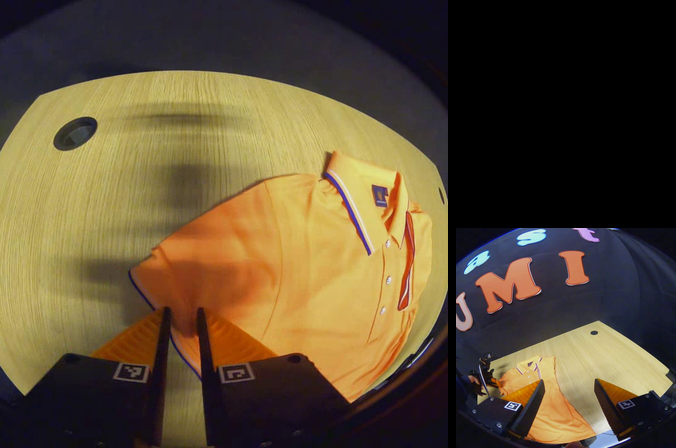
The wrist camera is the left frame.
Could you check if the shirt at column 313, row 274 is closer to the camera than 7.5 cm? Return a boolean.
False
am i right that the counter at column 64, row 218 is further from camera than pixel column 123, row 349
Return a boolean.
True
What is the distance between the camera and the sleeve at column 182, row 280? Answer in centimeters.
14 cm
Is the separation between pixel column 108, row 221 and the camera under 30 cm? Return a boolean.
True
